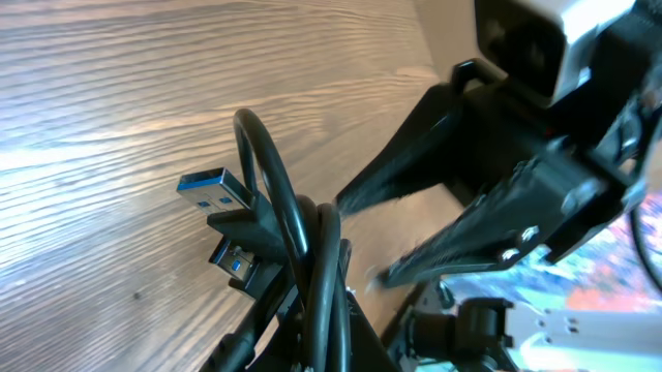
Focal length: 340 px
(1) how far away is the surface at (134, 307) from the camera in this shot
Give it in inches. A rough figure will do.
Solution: Around 10 in.
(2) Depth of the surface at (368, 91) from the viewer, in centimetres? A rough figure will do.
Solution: Roughly 60 cm.
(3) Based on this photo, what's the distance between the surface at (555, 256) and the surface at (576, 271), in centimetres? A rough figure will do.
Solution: Around 91 cm, point to point.
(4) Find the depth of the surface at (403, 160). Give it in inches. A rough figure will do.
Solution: Roughly 7 in from the viewpoint.
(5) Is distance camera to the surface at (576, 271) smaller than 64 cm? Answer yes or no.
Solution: No
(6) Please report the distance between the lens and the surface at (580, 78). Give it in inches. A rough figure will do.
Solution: That's 5 in.
